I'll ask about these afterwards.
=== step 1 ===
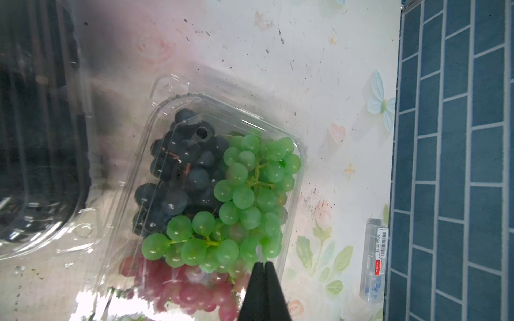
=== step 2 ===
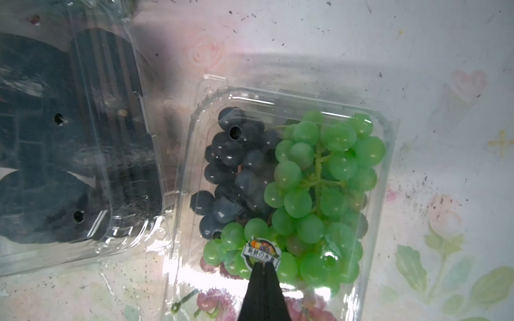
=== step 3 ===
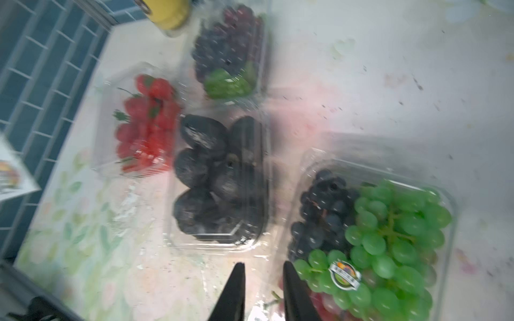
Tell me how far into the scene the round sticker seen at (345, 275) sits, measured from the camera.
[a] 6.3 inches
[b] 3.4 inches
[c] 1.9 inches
a

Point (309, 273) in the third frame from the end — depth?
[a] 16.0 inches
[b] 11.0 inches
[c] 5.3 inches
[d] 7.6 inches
b

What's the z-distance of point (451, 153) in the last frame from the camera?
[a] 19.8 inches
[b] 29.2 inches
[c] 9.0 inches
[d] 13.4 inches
c

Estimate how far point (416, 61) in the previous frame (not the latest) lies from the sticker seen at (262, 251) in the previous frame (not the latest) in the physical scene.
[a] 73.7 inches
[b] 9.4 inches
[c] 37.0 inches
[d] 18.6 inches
b

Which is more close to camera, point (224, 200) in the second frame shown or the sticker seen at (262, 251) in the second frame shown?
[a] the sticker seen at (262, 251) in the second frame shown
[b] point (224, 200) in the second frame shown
a

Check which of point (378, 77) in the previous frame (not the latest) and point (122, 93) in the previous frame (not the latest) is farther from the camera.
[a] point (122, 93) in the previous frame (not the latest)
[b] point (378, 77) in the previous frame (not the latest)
b

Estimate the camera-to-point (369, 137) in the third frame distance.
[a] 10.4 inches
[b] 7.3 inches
a

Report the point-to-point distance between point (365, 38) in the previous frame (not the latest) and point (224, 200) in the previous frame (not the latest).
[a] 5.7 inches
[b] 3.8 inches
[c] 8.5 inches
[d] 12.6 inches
c

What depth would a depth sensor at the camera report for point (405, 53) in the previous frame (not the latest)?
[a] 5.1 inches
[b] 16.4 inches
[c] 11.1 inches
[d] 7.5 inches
d

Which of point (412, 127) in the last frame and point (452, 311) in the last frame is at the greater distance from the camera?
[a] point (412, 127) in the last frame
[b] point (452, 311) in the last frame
a

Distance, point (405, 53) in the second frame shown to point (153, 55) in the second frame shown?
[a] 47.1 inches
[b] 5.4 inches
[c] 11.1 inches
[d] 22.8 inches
c

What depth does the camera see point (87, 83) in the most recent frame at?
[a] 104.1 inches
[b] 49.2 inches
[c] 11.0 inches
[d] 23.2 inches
d

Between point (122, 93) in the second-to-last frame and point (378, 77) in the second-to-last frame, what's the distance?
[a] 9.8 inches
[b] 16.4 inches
a

